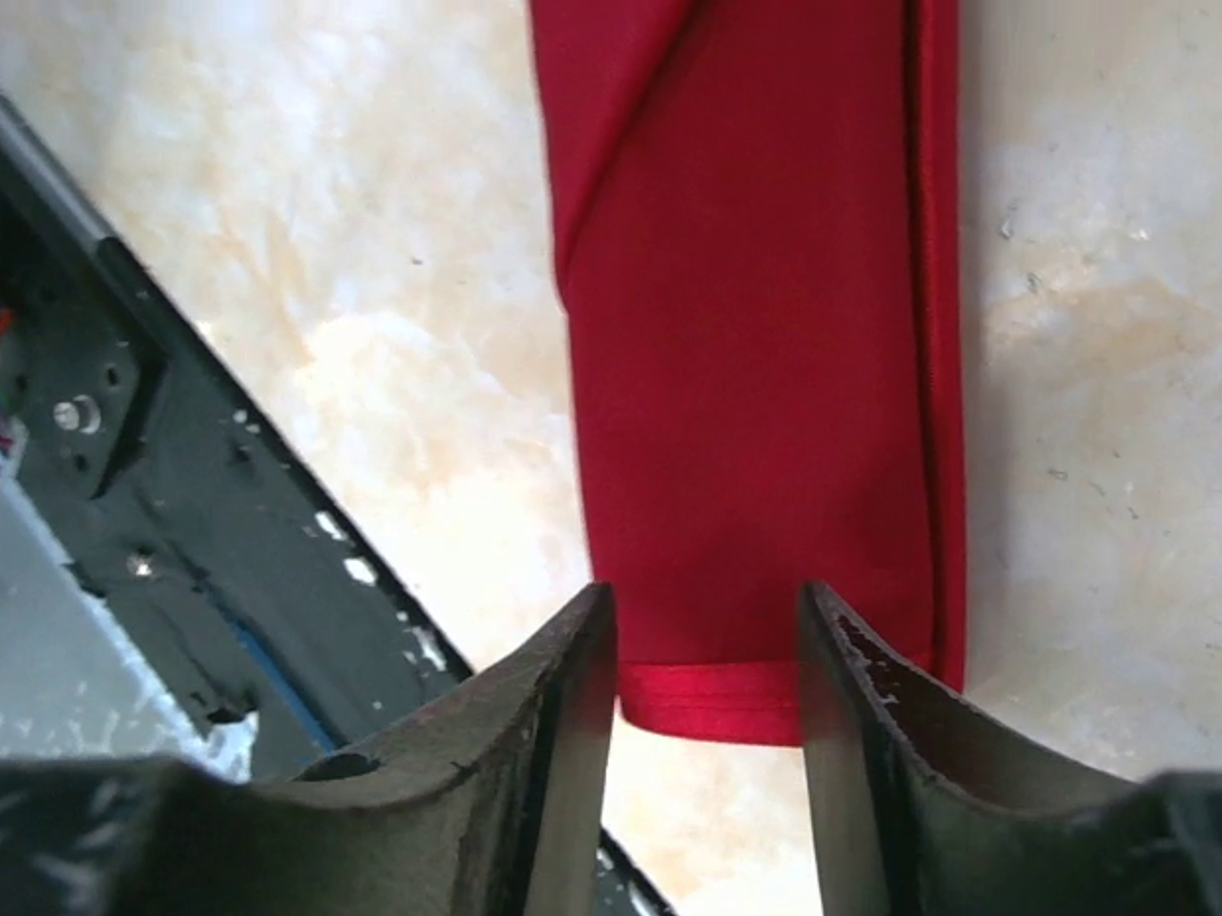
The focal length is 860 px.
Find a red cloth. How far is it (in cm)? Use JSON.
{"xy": [749, 117], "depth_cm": 16.0}
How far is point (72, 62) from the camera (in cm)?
26.8
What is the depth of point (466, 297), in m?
0.214
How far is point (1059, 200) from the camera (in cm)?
15.0
